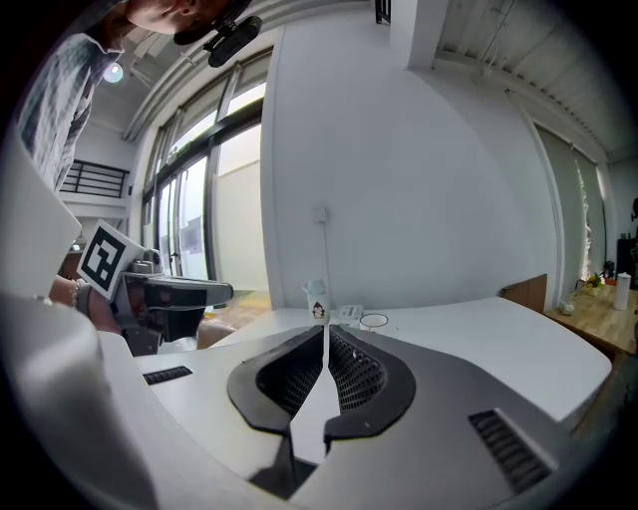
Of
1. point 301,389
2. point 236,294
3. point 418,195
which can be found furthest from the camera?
point 236,294

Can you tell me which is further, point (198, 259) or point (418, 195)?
point (198, 259)

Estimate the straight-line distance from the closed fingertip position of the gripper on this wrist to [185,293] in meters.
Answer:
0.142

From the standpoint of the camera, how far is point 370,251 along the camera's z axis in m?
0.761

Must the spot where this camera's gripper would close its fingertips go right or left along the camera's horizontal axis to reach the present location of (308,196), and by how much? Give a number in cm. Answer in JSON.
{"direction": "left", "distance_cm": 7.9}

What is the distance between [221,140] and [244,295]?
1.888 metres

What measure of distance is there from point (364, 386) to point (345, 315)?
1.652 ft

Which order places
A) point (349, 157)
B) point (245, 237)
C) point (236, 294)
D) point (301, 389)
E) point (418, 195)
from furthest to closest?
point (236, 294), point (245, 237), point (349, 157), point (418, 195), point (301, 389)

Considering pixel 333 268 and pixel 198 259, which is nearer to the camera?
pixel 333 268

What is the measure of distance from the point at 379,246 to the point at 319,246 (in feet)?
1.046

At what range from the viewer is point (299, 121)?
81.6cm

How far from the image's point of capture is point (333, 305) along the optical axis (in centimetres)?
81.9

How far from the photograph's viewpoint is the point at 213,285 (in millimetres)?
152

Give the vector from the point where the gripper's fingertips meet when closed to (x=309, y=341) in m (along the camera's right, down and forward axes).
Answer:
(-0.001, -0.001, -0.025)

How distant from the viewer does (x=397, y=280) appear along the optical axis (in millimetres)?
731

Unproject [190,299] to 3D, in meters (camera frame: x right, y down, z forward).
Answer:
(-0.144, 0.050, 0.128)

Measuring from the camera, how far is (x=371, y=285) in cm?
76.5

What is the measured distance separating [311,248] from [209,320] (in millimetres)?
787

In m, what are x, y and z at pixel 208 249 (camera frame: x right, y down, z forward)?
(-1.226, -0.041, 1.383)

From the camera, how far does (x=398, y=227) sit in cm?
72.1

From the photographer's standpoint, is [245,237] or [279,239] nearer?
[279,239]

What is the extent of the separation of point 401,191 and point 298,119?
2.738ft

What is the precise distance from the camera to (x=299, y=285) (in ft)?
2.826

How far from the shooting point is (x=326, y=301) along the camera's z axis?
0.590 meters

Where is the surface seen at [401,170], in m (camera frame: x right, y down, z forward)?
(0.417, -0.444, 0.698)

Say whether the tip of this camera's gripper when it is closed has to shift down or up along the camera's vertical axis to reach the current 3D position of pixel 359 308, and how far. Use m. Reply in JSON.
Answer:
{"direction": "down", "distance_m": 0.170}

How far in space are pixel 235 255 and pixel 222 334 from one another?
889 millimetres
